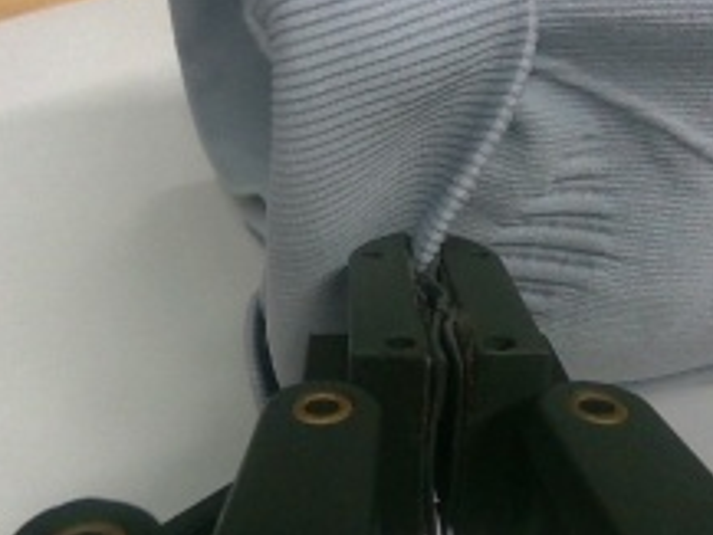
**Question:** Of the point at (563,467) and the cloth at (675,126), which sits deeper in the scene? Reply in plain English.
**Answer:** In this photo, of the point at (563,467) and the cloth at (675,126), the more distant one is the cloth at (675,126).

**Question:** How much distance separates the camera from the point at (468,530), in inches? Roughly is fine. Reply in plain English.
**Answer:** From the lens, the point at (468,530) is about 3 inches away.

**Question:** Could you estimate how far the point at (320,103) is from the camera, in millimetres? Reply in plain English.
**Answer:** The point at (320,103) sits 99 millimetres from the camera.

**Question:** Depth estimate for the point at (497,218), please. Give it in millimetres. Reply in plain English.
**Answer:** The estimated depth of the point at (497,218) from the camera is 132 millimetres.

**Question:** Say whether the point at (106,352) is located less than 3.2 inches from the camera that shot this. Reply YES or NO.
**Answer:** NO

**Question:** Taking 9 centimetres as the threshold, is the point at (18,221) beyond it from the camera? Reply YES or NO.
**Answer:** YES

